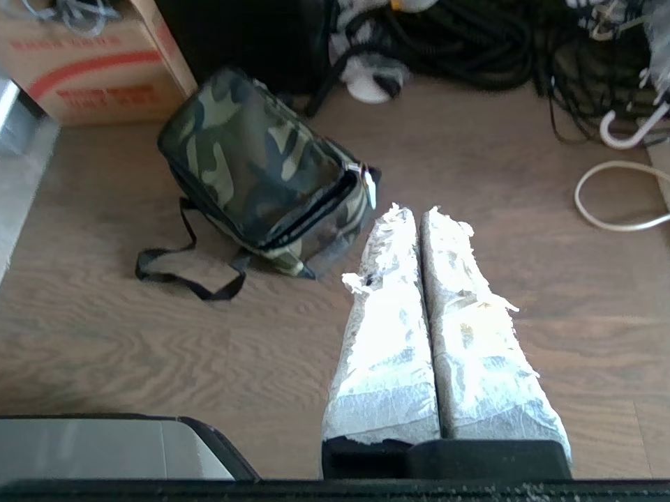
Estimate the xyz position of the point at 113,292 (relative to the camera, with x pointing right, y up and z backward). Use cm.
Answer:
(-38.6, -7.3, -82.8)

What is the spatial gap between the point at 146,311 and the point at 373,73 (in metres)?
0.64

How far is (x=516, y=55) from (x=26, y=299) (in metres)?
1.04

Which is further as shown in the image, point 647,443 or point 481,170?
point 481,170

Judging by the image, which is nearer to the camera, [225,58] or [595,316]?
[595,316]

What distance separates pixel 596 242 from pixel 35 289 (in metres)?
0.99

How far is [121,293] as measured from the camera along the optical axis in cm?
82.4

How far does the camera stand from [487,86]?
90.4cm

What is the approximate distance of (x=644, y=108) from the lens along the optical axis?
0.81 metres

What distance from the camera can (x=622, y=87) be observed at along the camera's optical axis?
852 mm

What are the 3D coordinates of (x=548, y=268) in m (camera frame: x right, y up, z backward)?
(0.358, -0.029, -0.723)

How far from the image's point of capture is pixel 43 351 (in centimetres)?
79.7

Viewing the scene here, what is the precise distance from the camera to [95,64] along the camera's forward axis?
0.86 m

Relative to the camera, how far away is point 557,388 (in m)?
0.64

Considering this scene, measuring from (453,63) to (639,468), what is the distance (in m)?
0.79

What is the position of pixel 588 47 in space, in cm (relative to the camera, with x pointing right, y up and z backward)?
(53.8, 43.3, -90.6)

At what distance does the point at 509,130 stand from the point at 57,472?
33.84 inches

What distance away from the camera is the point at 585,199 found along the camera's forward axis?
0.77 meters

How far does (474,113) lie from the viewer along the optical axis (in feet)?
2.92

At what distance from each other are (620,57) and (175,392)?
104.9 cm
